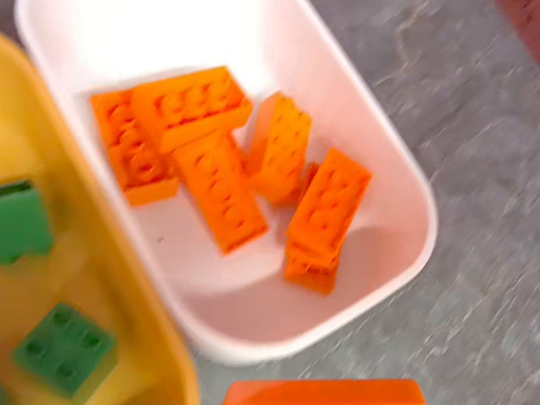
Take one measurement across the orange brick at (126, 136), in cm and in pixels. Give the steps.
Physical span ≈ 6.9 cm
Edges: (105, 94), (158, 200)
Apparent span = √((158 − 105)² + (200 − 94)²) = 119 px
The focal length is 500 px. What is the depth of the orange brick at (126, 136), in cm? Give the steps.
Distance = focal length × physical span ÷ apparent span = 500 × 6.9 ÷ 119 = 29.0 cm
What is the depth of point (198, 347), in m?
0.23
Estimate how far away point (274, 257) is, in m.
0.32
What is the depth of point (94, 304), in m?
0.27
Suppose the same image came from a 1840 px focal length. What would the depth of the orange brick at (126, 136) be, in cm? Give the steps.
Distance = focal length × physical span ÷ apparent span = 1840 × 6.9 ÷ 119 = 106.7 cm
